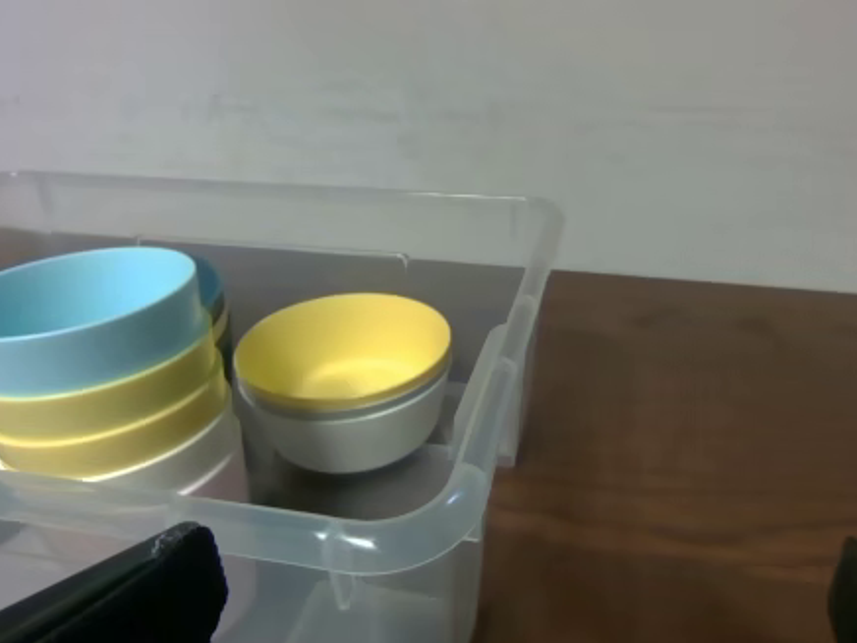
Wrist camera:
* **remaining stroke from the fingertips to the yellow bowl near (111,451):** 0.100 meters
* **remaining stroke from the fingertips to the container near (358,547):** 0.050 meters
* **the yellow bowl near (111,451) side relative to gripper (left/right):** left
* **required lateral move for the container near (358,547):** left
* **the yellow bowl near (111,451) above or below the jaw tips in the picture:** above
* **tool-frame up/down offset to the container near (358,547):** down: 0.037 meters
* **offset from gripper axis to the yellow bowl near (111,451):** left: 0.132 meters, down: 0.044 meters
